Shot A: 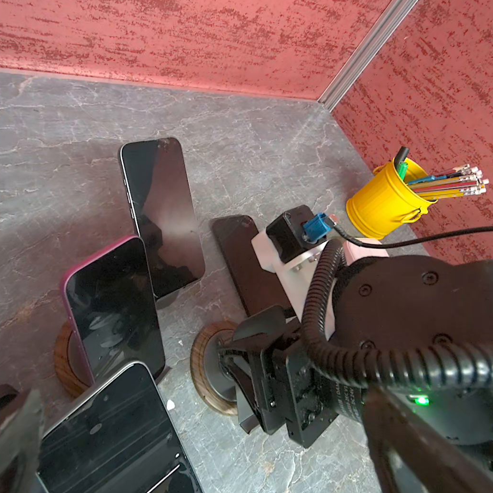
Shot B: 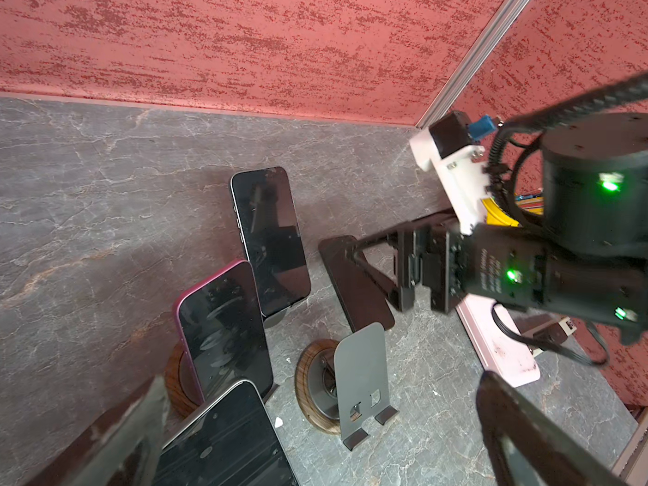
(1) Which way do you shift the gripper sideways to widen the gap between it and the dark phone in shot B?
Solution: Right
